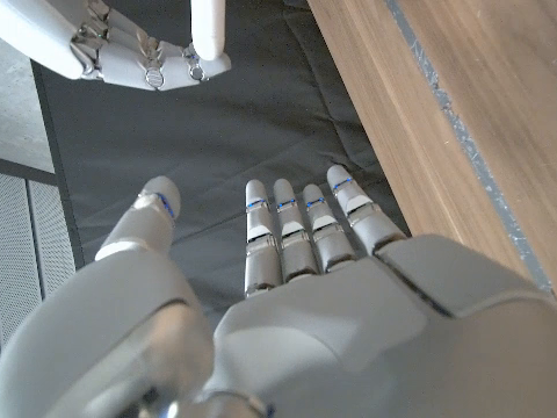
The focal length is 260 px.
Find the depth of the spot at x=456, y=175. Tell me briefly.
=> Looks like 285 millimetres.
How far does the spot at x=243, y=254 sit from the spot at x=393, y=188? Tell me briefly.
=> Estimated: 343 millimetres.
the depth at the spot at x=243, y=254? Tell me briefly.
=> It's about 593 millimetres away.
Find the depth of the spot at x=174, y=159. Tell me briefly.
=> That's 660 millimetres.
Distance, the spot at x=513, y=78 to the spot at x=363, y=142? Tell me briefly.
=> Approximately 367 millimetres.
How far does the camera sit from the spot at x=393, y=188? Tell me briefly.
=> 495 millimetres.
